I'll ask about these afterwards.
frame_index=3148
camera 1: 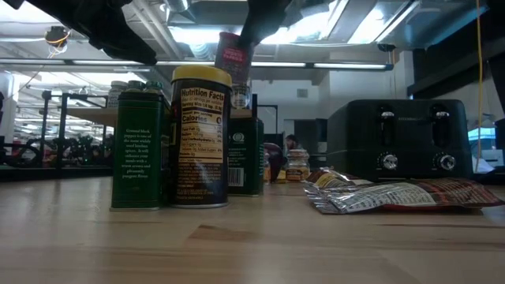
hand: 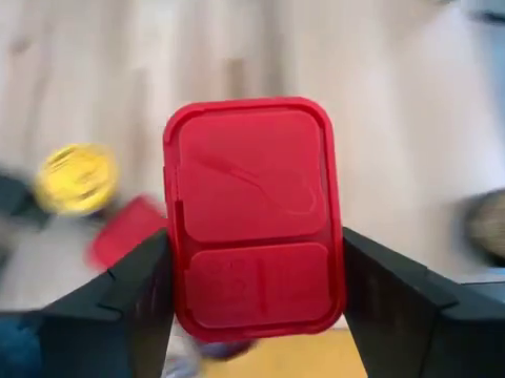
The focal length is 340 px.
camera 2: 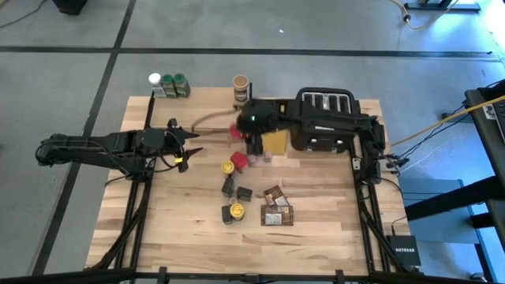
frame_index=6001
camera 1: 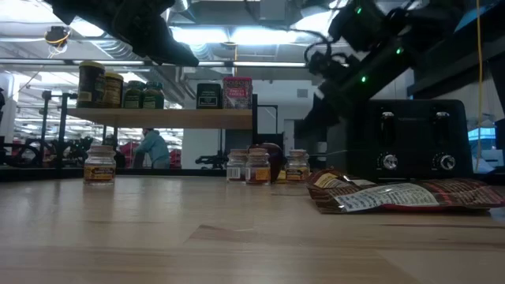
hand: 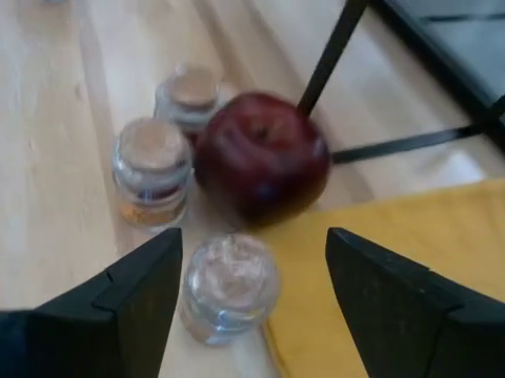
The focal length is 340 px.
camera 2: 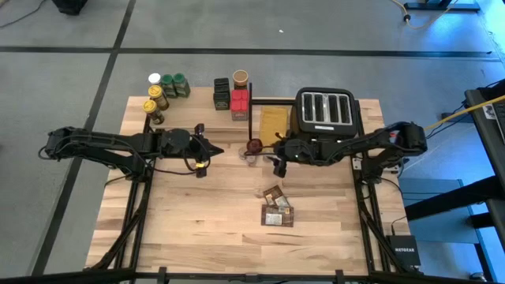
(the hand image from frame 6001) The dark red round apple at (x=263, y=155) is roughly 6.3 centimetres across.
